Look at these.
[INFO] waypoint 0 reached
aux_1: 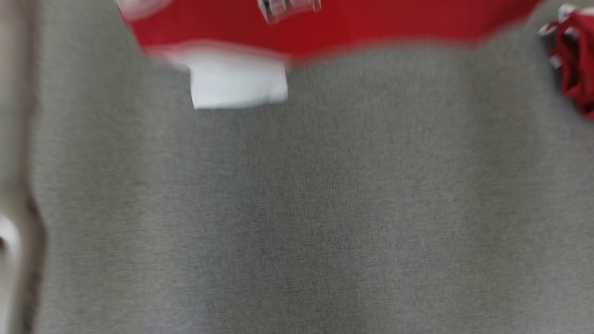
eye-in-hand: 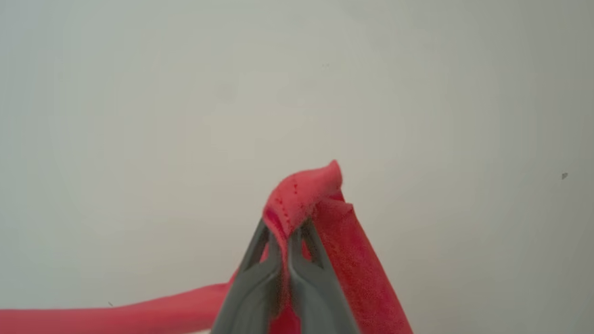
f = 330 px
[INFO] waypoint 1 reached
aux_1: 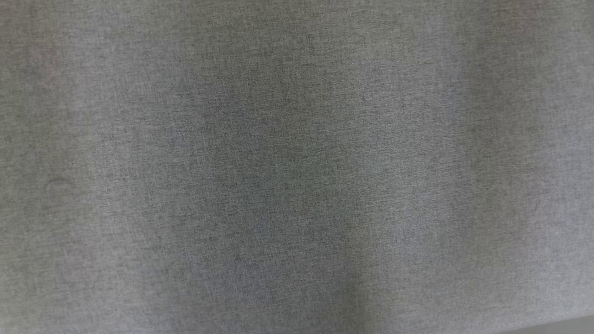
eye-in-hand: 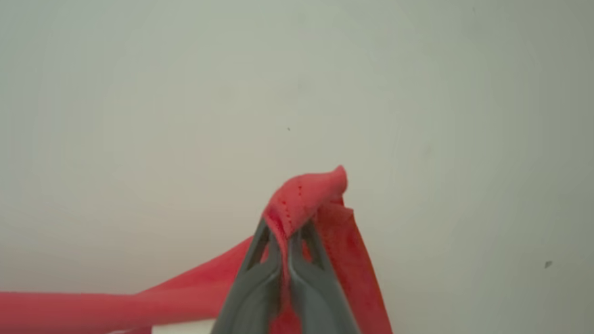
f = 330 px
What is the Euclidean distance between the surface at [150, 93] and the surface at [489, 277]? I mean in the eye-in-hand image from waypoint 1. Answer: 12.4 inches.
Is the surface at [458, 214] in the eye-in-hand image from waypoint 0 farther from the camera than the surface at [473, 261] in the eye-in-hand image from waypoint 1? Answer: Yes.
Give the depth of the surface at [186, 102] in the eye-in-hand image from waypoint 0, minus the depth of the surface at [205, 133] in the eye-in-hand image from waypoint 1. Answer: 4.6 inches.
